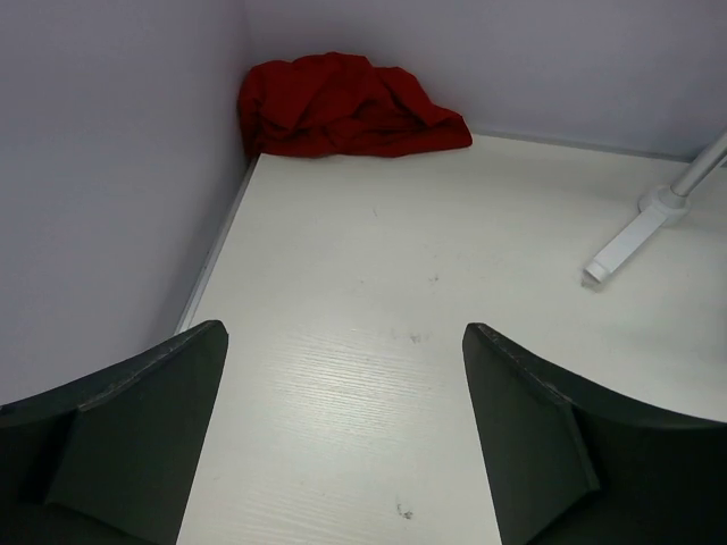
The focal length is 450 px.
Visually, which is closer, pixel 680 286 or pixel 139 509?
pixel 139 509

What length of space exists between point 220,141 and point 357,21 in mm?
259

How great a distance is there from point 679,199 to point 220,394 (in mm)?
639

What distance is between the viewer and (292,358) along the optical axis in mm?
515

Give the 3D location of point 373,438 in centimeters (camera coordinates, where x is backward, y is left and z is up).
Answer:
(-46.8, -1.5, -16.8)

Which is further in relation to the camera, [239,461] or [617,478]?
[239,461]

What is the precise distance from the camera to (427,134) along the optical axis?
683 millimetres

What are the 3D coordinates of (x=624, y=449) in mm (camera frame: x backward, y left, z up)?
(-61, -37, -23)

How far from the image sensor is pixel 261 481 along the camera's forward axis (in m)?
0.446

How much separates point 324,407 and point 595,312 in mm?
349

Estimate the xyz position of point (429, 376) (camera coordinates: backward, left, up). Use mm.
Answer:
(-503, -80, -109)

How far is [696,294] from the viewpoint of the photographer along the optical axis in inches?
21.88

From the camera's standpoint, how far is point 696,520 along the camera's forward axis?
49 millimetres

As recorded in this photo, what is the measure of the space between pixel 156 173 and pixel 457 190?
0.401m

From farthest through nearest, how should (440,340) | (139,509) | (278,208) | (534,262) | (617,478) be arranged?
(278,208) → (534,262) → (440,340) → (139,509) → (617,478)

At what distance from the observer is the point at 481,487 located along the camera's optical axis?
0.443 meters

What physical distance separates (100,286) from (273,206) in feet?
0.883

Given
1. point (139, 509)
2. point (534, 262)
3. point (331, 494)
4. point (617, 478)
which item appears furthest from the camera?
point (534, 262)

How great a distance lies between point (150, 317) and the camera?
0.516 m

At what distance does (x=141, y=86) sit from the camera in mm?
436

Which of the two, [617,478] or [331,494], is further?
[331,494]

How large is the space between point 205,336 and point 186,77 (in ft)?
1.606

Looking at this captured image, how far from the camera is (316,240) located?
60.1 centimetres
